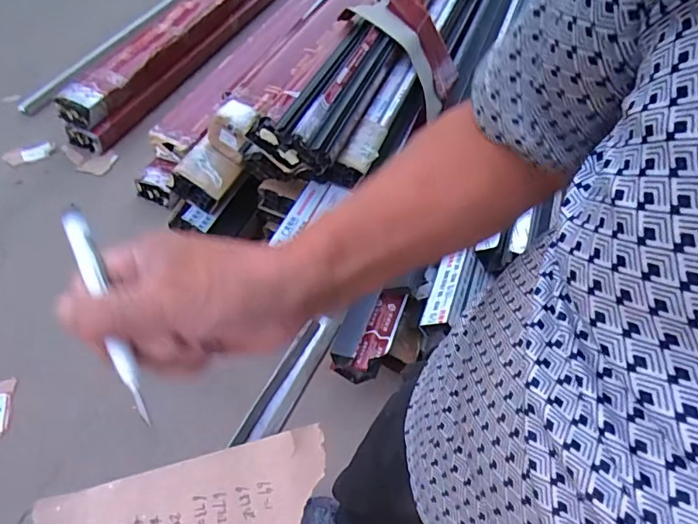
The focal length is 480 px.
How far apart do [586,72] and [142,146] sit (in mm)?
1567

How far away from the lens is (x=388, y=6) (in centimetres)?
148.5

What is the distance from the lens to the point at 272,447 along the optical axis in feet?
1.410

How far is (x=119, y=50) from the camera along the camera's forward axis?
5.139 ft

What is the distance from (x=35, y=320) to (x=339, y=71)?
103.8 centimetres

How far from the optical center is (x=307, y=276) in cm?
28.0

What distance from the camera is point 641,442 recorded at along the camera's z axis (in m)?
0.215

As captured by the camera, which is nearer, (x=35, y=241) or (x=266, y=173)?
(x=266, y=173)

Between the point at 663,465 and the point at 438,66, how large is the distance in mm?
1771

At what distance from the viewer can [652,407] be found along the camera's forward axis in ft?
0.643

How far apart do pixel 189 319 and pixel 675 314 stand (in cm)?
21.5

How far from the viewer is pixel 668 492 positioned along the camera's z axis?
0.675 feet

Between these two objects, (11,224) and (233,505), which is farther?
(11,224)

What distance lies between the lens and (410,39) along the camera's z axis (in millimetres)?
1499

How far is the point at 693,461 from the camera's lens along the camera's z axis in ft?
0.610

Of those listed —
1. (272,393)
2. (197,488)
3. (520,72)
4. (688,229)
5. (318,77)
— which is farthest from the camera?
(318,77)

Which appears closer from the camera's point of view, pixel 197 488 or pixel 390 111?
pixel 197 488

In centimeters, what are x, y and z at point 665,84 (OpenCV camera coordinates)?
(12.0, -6.7, 18.8)

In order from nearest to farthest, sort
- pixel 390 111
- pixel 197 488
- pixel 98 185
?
1. pixel 197 488
2. pixel 390 111
3. pixel 98 185

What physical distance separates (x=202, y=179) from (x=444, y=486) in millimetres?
988

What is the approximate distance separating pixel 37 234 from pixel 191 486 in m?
1.304

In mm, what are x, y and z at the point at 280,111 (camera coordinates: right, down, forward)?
(-152, -334, 1067)

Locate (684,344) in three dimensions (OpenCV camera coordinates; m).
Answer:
(0.124, 0.031, 0.185)
